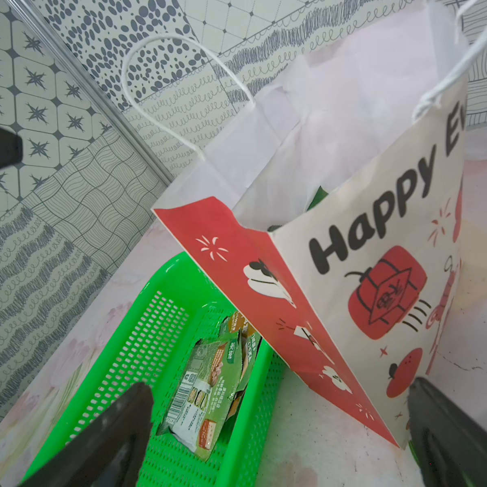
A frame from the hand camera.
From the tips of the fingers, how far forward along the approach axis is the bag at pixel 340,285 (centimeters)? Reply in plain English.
The approach-axis offset between the TCP and the bag at pixel 340,285 is 4 cm.
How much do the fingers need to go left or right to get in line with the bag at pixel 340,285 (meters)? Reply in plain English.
The lateral move that lines the hand up with the bag at pixel 340,285 is 0.03 m right.
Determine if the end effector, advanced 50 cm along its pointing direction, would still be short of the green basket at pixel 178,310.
no
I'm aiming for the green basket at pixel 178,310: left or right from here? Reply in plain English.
To bring the tool in line with the green basket at pixel 178,310, nudge it left.
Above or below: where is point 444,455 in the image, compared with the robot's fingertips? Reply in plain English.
Point 444,455 appears below the robot's fingertips in the image.
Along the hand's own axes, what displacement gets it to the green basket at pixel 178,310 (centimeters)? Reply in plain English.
The hand-frame displacement from the fingertips to the green basket at pixel 178,310 is 17 cm left, 22 cm down and 30 cm forward.
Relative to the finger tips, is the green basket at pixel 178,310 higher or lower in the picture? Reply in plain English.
The green basket at pixel 178,310 is higher in the picture.
